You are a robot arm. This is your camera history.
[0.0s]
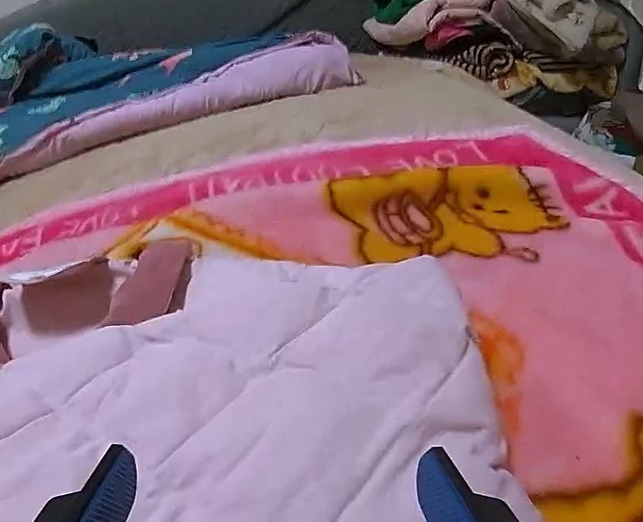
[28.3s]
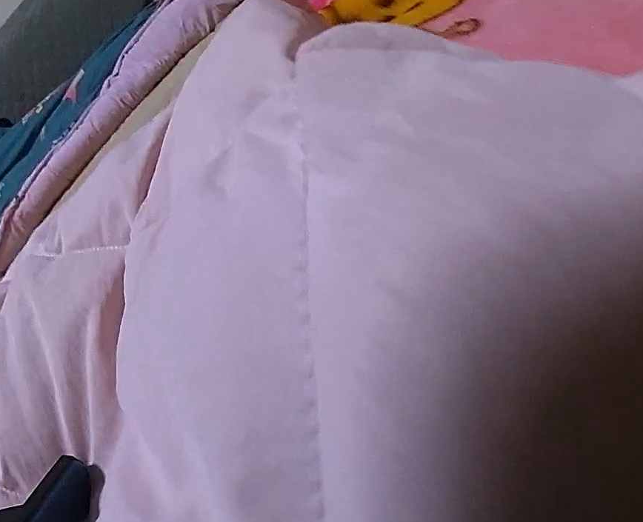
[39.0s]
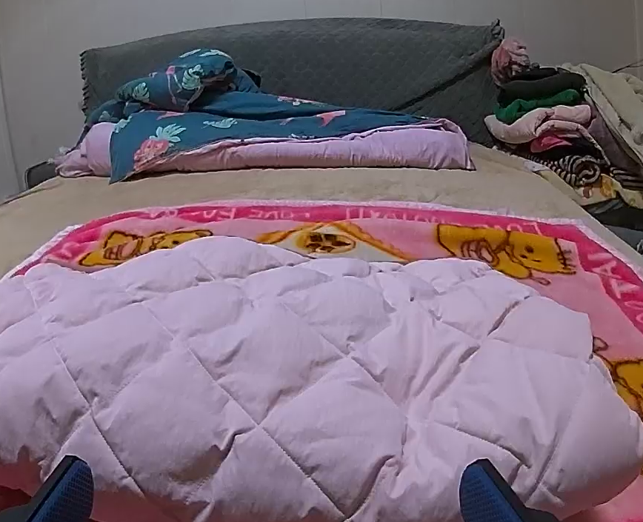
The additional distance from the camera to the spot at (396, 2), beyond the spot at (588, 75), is 46.0 cm.
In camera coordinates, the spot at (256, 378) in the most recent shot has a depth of 23.3 cm.
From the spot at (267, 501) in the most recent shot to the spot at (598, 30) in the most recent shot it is 280.8 cm.
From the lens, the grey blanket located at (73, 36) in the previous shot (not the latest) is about 142.8 cm away.
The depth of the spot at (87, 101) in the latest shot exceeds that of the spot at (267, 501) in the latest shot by 193.1 cm.
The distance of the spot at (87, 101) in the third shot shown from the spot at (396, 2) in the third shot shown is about 169.6 cm.
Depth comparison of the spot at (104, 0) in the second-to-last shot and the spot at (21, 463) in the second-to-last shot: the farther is the spot at (104, 0) in the second-to-last shot.
